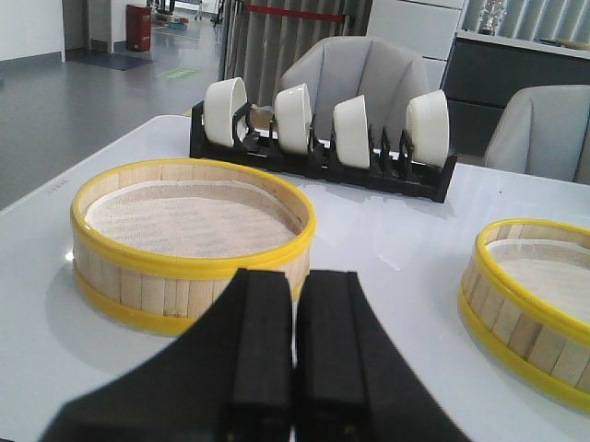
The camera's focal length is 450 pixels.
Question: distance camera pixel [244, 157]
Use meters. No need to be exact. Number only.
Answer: 0.70

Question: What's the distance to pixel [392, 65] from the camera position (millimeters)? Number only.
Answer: 1479

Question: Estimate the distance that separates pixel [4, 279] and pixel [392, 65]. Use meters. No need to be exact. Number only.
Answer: 1.33

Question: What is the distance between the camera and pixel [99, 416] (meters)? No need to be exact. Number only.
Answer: 0.06

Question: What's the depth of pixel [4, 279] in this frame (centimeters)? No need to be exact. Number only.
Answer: 39

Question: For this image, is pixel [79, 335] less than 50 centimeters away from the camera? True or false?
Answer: True

